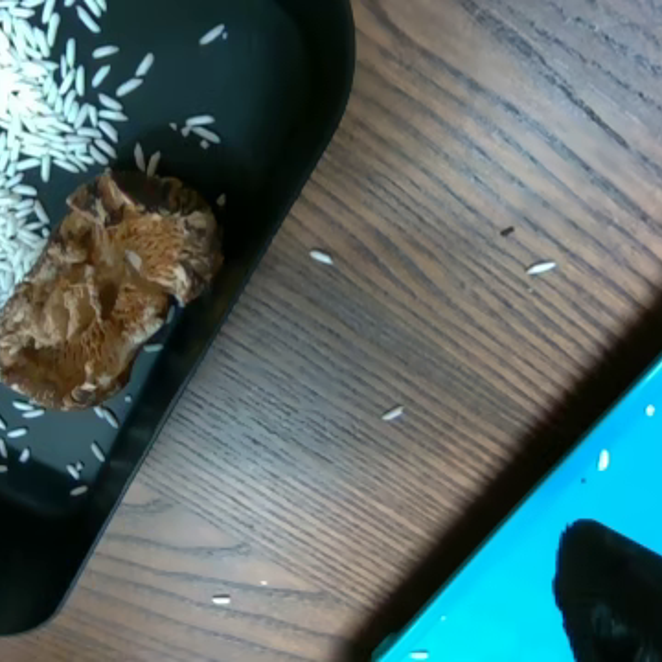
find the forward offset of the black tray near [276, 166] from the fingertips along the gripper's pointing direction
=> Roughly 8.0 centimeters.
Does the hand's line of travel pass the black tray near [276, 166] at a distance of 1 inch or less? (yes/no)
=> No.
